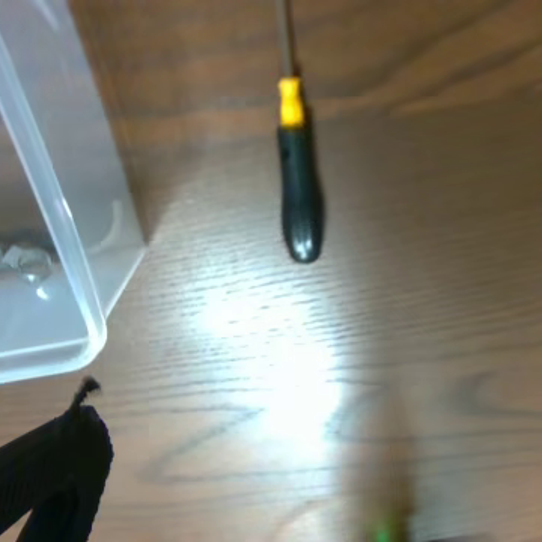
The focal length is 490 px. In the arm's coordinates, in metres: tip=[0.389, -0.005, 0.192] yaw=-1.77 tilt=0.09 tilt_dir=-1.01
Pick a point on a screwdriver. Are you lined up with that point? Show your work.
Screwdriver: pixel (303, 208)
Going straight down, the gripper lands at: (316, 212)
Gap right in the picture ≈ -0.007 m
Gap up in the picture ≈ 0.003 m
Picture right, in the arm's axes = (cos(yaw), sin(yaw)) = (cos(-1.77), sin(-1.77)) = (-0.198, -0.980)
Picture up, in the arm's axes = (-sin(yaw), cos(yaw)) = (0.980, -0.198)
Move = gap right × picture right + gap up × picture up = -0.007 × (-0.198, -0.980) + 0.003 × (0.980, -0.198) = (0.004, 0.006) m
New position = tip + move = (0.389, -0.005) + (0.004, 0.006) = (0.393, 0.001) m
Distance to move = √(0.004² + 0.006²) = 0.007 m
Lined up (within 0.02 m)? 0.007 < 0.02, so yes
